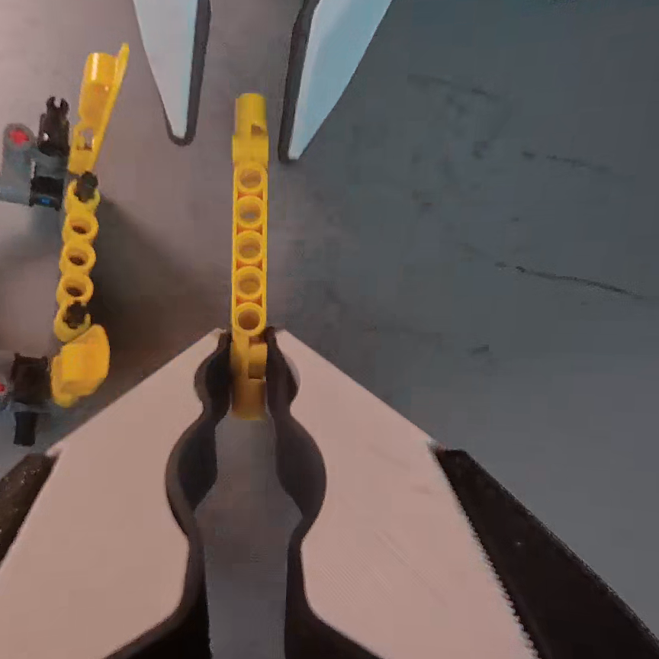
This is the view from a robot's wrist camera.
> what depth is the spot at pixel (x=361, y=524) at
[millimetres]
82 millimetres.
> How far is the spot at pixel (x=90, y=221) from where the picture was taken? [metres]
0.135 metres.
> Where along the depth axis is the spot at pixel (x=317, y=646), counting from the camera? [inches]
2.7 inches.
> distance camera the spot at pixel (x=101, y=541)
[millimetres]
75 millimetres.
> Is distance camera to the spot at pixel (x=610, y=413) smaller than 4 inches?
No.
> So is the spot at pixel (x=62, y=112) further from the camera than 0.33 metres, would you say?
No.
